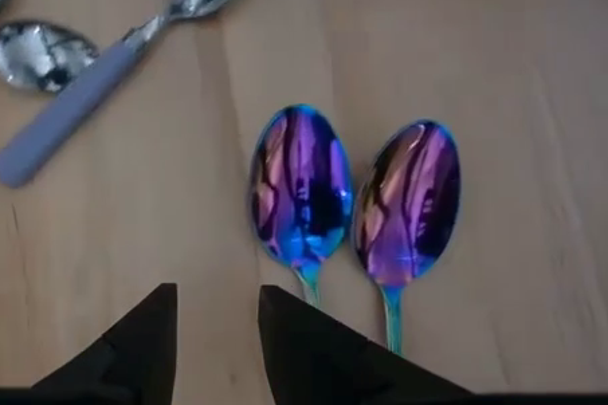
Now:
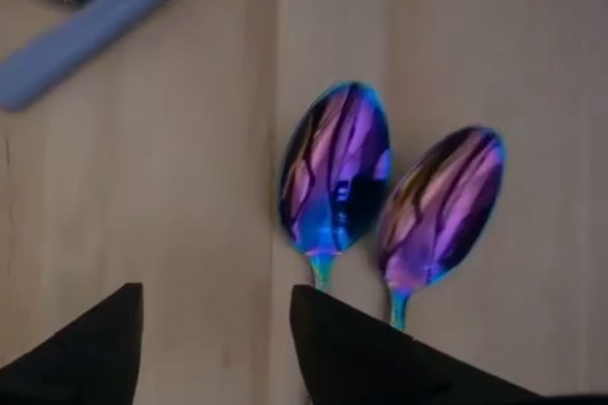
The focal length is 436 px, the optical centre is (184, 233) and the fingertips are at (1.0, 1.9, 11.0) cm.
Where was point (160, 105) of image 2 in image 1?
[139, 159]
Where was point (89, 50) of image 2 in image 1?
[74, 124]
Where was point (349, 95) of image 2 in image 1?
[289, 116]
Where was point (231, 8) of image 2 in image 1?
[187, 67]
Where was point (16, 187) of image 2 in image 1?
[27, 248]
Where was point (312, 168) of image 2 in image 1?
[273, 185]
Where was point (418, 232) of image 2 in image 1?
[388, 228]
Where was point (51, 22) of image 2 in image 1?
[39, 108]
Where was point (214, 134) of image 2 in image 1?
[188, 175]
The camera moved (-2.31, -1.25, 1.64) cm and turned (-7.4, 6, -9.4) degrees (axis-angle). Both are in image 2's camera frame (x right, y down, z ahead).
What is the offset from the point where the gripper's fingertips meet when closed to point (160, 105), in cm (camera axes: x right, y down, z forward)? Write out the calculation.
Same point in image 1: (139, 159)
Lens distortion: small
Without the rotation = (139, 159) rotated by (7.4, -6, 9.4) degrees = (108, 87)
Parallax in x = 108 − 160 = -52 px
Pixels from centre = 108 − 184 = -76 px
Depth = (focal length × move right − pixels from centre × move ahead) / parallax = (436 × (-2.31) − (-76) × 1.64) / (-52) = (-1007.16 − (-124.64)) / (-52) = -882.52 / (-52) = 17.0 cm
Right of the camera = (x − centre x) × depth / focal length = (160 − 184) × 17.0 / 436 = -0.9 cm
Down from the camera = (y − centre y) × depth / focal length = (105 − 233) × 17.0 / 436 = -5.0 cm
Offset = (right, down, depth) − fingertips = (-0.9, -5.0, 17.0) − (1.0, 1.9, 11.0) = (-1.9, -6.9, 6.0) cm
Is that point where the fingertips would close? no
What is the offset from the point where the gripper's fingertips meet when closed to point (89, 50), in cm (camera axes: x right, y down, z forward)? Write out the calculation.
Same point in image 1: (74, 124)
Lens distortion: small
Without the rotation = (74, 124) rotated by (7.4, -6, 9.4) degrees = (44, 35)
Parallax in x = 44 − 89 = -45 px
Pixels from centre = 44 − 184 = -140 px
Depth = (focal length × move right − pixels from centre × move ahead) / parallax = (436 × (-2.31) − (-140) × 1.64) / (-45) = (-1007.16 − (-229.6)) / (-45) = -777.56 / (-45) = 17.3 cm
Right of the camera = (x − centre x) × depth / focal length = (89 − 184) × 17.3 / 436 = -3.8 cm
Down from the camera = (y − centre y) × depth / focal length = (50 − 233) × 17.3 / 436 = -7.3 cm
Offset = (right, down, depth) − fingertips = (-3.8, -7.3, 17.3) − (1.0, 1.9, 11.0) = (-4.8, -9.2, 6.3) cm
Is that point where the fingertips would close? no
